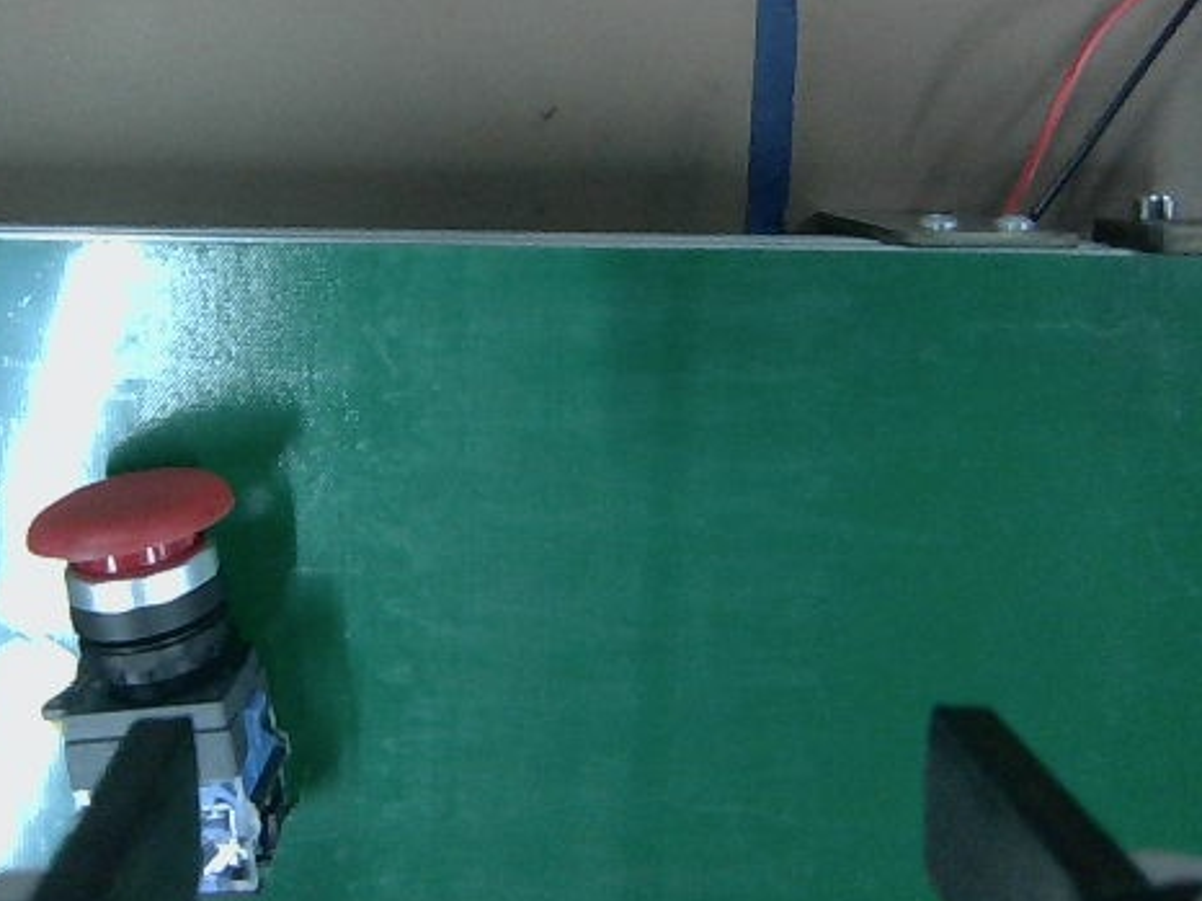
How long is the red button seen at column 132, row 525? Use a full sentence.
The estimate for the length of the red button seen at column 132, row 525 is 39 mm.
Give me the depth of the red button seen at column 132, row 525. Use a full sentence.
From where the picture was taken, the red button seen at column 132, row 525 is about 228 mm away.
